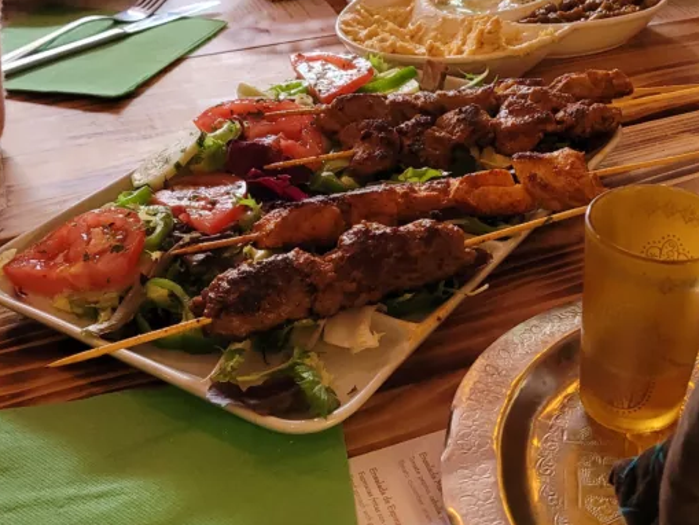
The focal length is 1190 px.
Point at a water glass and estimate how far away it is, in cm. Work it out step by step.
Location: (648, 301)
Endpoints: (626, 433), (665, 186)
Apparent size = √((665 − 626)² + (433 − 186)²) = 250 px
Actual size ≈ 8.8 cm
Depth = focal length × actual size / apparent size = 1190 × 8.8 / 250 = 41.9 cm
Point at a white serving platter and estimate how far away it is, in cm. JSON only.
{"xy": [203, 364], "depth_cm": 45.8}
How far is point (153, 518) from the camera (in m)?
0.401
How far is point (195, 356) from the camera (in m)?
0.461
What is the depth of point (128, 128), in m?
0.630
